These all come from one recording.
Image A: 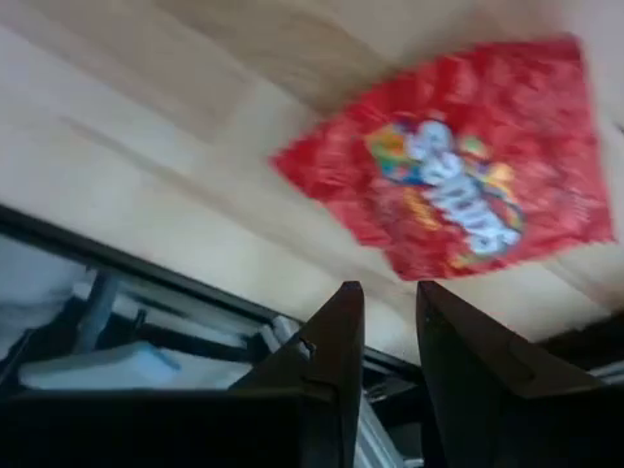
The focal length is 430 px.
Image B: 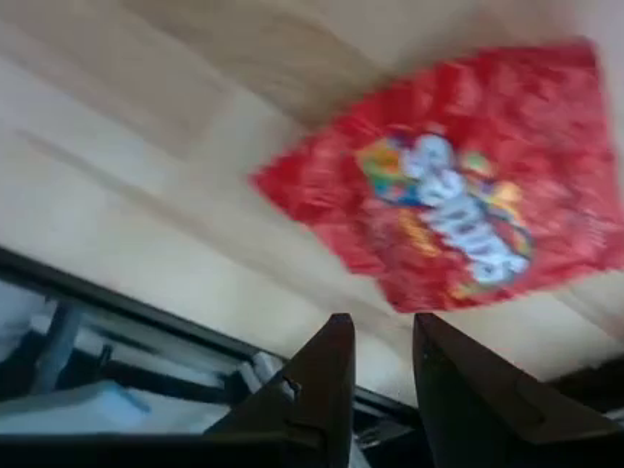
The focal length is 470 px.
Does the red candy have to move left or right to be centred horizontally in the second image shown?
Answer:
Left.
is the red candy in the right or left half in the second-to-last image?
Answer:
Right.
